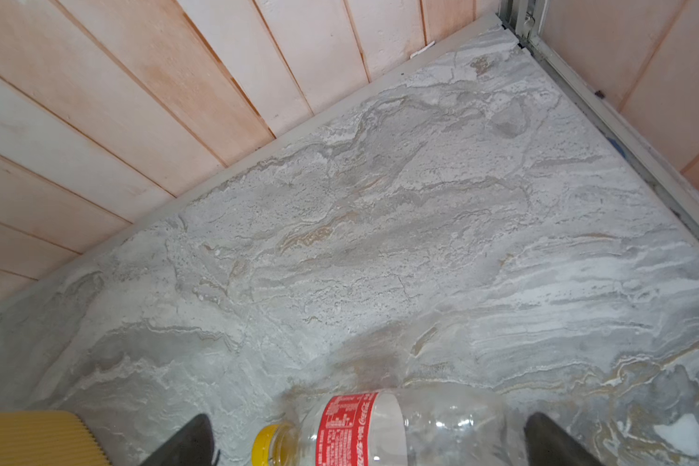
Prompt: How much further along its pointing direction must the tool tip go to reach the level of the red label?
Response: It's 3.9 cm.

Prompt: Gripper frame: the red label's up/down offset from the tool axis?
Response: Go 7.6 cm down.

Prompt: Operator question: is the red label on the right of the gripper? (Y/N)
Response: N

